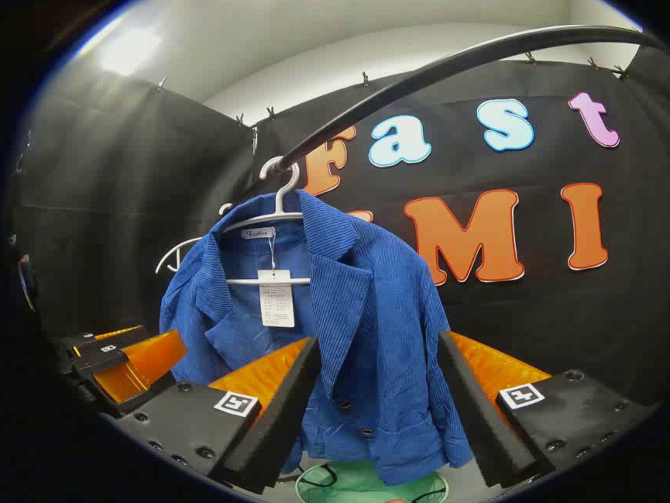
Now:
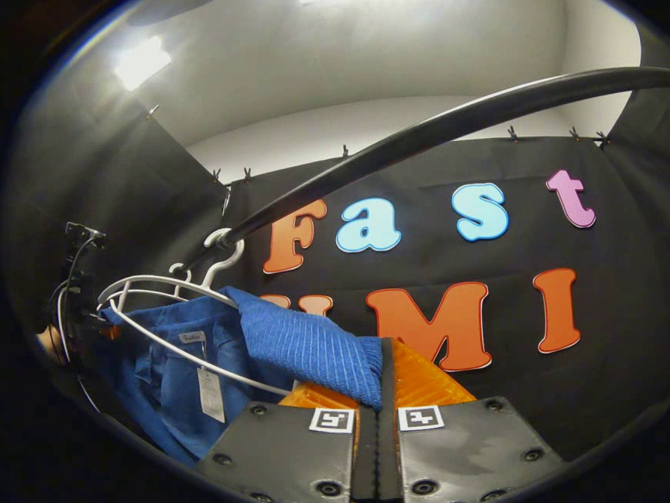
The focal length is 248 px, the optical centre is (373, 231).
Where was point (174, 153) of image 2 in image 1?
[194, 111]
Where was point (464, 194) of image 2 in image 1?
[488, 109]
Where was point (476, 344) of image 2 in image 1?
[510, 253]
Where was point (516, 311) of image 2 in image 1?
[544, 220]
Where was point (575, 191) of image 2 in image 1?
[597, 113]
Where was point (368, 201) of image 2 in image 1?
[395, 119]
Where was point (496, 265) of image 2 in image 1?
[524, 174]
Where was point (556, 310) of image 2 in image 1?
[584, 224]
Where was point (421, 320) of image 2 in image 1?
[457, 227]
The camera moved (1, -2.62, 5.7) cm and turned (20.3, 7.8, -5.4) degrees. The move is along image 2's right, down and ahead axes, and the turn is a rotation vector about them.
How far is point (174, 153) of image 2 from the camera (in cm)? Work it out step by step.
Same point in image 1: (194, 111)
Lens distortion: too large to triangulate
Depth ≈ 87.6 cm
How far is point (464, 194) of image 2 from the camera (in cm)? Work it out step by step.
Same point in image 1: (488, 109)
Lens distortion: too large to triangulate
Depth ≈ 91.6 cm
